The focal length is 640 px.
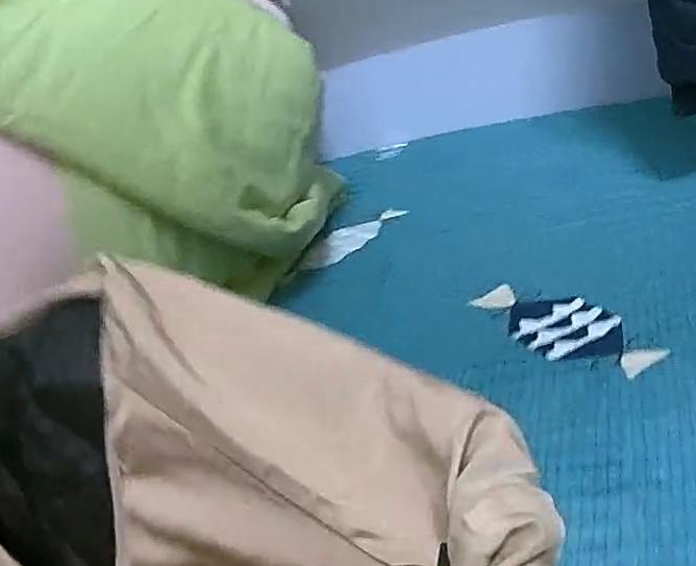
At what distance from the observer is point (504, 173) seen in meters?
0.730

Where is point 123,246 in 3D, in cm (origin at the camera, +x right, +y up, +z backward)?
(-18.9, 3.6, -51.8)

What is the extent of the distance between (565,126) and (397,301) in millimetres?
373

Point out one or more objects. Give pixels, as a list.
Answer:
- jacket (235,478)

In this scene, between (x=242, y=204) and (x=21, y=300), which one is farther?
(x=242, y=204)

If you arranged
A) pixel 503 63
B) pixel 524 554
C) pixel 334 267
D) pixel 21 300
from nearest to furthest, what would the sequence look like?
pixel 524 554
pixel 21 300
pixel 334 267
pixel 503 63

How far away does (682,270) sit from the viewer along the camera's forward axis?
47.8 cm

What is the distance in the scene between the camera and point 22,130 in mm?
480

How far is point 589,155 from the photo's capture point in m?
0.695

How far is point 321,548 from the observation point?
16.7cm

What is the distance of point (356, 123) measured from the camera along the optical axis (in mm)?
943

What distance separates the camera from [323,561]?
0.540 ft

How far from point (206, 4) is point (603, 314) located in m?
0.479

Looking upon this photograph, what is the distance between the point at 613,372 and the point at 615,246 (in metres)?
0.162

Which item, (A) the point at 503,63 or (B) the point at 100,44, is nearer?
(B) the point at 100,44

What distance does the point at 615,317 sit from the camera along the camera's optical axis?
1.521 feet

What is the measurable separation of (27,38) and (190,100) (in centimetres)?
17.8

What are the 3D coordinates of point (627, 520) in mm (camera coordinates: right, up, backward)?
(157, -133, -320)
